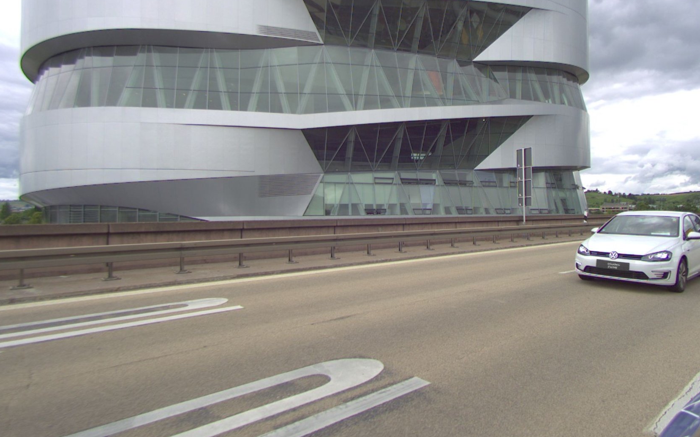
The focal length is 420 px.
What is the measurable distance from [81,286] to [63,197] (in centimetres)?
4297

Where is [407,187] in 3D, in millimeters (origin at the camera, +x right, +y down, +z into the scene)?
(6839, -3592, 49923)

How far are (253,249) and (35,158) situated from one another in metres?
44.7

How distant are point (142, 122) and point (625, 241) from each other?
139 ft

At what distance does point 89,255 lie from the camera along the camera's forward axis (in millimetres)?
7641

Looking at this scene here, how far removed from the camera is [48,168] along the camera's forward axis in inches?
1642

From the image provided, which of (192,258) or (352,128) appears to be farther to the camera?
(352,128)

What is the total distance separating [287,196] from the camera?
4502 centimetres

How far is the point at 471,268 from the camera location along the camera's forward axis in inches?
394

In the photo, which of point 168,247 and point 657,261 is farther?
point 168,247

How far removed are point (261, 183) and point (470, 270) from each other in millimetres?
36465

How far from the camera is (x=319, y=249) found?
40.6ft

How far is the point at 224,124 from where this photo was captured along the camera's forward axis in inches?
1648

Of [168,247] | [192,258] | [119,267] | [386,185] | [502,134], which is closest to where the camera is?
[168,247]

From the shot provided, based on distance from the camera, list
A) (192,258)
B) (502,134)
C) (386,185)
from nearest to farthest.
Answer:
(192,258)
(386,185)
(502,134)

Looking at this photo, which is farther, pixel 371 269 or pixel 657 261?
pixel 371 269

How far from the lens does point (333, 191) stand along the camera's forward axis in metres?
46.9

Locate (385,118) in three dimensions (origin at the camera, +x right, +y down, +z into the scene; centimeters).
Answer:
(396, -1065, 4608)

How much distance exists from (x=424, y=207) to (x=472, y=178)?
344 inches

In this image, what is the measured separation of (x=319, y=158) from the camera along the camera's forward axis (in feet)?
151

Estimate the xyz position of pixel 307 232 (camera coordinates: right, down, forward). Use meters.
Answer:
(-1.21, 0.39, 12.12)

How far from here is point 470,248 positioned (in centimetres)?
1398

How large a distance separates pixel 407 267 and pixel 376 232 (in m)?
1.94
